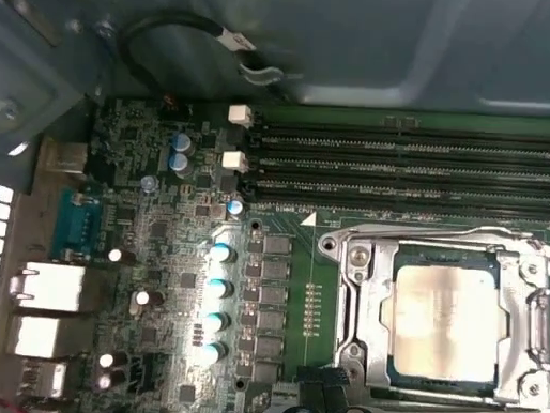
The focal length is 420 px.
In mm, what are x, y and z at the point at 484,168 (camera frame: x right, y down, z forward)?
(91, -16, 179)

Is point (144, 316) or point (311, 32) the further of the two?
point (144, 316)

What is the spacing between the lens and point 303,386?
0.142m

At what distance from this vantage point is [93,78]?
158 mm

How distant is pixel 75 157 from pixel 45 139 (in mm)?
13

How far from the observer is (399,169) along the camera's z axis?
18.4cm

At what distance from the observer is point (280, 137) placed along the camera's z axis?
0.192 m

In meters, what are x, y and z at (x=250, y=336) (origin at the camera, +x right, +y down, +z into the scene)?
(-0.010, 0.055, 0.176)

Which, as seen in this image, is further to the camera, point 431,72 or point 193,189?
point 193,189

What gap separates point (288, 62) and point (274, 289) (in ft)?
0.304

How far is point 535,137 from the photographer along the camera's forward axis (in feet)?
0.589

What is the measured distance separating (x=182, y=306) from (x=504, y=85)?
162mm

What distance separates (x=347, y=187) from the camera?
0.185 m

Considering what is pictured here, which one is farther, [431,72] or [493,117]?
[493,117]

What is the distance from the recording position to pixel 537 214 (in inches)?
6.81

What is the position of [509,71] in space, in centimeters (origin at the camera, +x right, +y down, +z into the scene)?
(8.9, -5.1, 15.7)

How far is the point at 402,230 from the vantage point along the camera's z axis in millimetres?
177

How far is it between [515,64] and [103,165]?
172 mm

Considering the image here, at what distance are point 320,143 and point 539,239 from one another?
10.2 centimetres

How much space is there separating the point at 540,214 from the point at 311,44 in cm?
11.8

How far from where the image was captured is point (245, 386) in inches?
6.80
